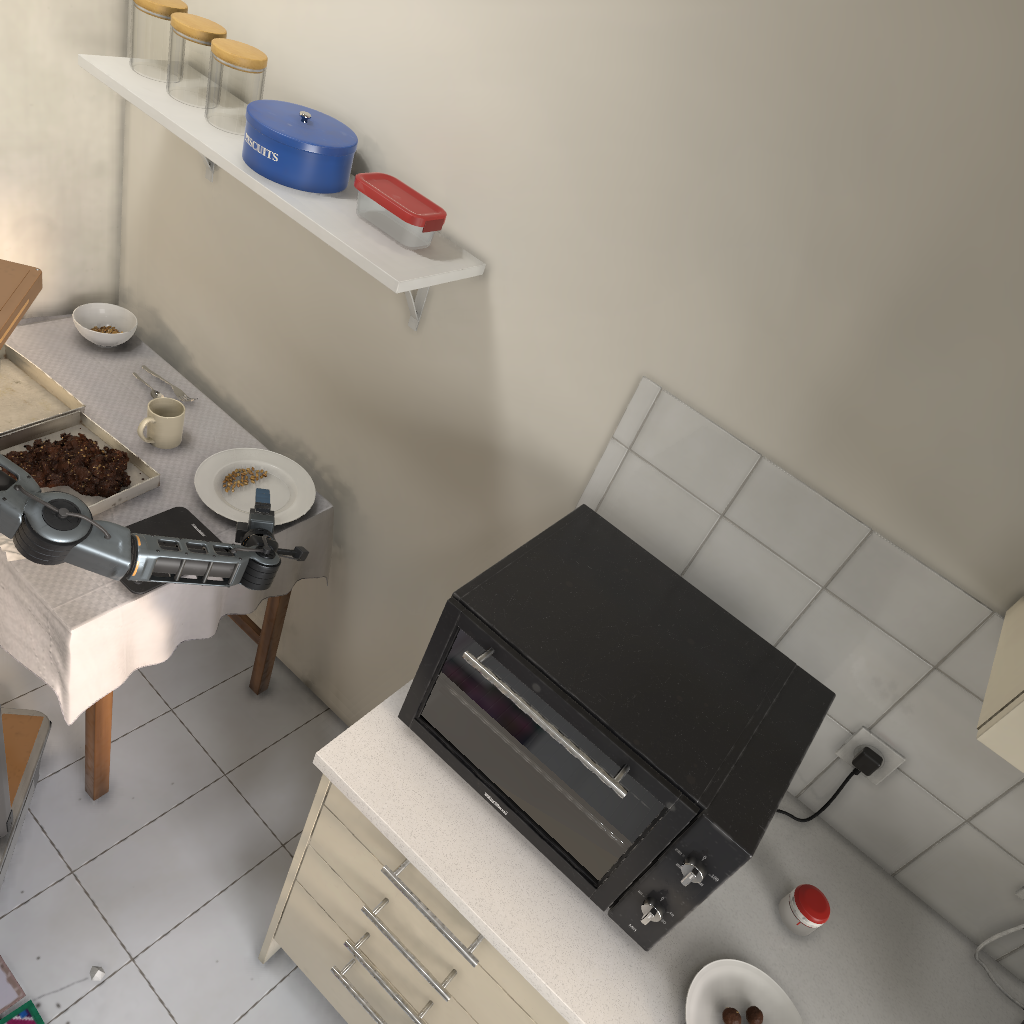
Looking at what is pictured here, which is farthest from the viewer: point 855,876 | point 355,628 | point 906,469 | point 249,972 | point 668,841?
point 355,628

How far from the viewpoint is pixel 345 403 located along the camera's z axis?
6.040 feet

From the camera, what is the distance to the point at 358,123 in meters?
1.53

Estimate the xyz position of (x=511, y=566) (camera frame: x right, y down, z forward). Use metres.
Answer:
(-0.001, 0.084, 1.224)

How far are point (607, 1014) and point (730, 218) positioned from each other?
115.7 cm

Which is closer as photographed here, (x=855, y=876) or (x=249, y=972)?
(x=855, y=876)

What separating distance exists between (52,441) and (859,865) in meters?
1.85

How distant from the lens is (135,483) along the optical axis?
1.74 meters

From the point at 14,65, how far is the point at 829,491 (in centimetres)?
185.9

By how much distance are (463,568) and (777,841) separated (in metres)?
0.84

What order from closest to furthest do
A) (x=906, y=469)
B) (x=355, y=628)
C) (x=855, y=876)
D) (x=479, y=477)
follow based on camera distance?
(x=906, y=469) → (x=855, y=876) → (x=479, y=477) → (x=355, y=628)

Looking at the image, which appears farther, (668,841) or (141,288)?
(141,288)

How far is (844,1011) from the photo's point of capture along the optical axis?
1214 mm

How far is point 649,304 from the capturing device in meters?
1.32

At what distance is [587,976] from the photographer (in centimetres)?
112.3

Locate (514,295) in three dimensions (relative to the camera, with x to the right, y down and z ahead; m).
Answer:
(0.005, -0.400, 1.466)

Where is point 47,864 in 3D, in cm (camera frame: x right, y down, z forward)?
(-106.3, 80.7, 181.4)

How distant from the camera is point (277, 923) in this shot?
1.67 m

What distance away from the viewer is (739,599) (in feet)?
4.64

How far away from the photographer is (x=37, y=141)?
1812 millimetres

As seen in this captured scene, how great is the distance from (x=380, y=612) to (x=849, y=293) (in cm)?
135.7

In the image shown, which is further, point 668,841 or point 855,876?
point 855,876

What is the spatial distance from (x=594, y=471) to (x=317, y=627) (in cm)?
110.7
